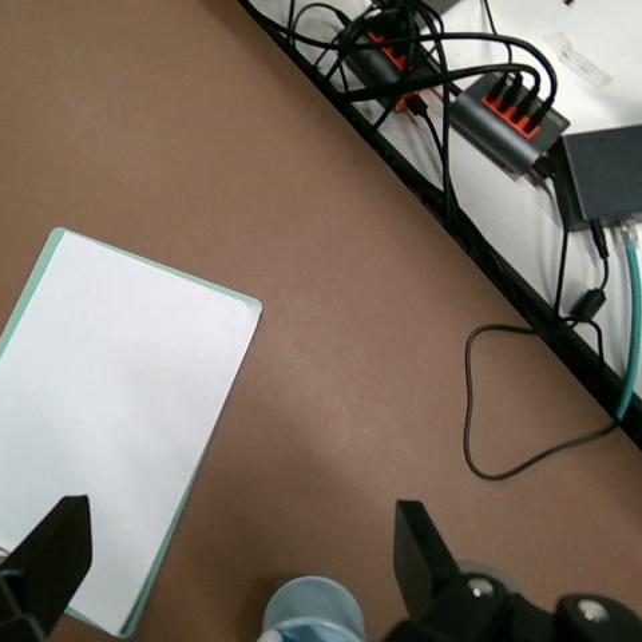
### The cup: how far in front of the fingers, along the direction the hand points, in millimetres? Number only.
173

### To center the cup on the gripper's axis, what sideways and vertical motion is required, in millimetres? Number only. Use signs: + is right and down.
+34, +158

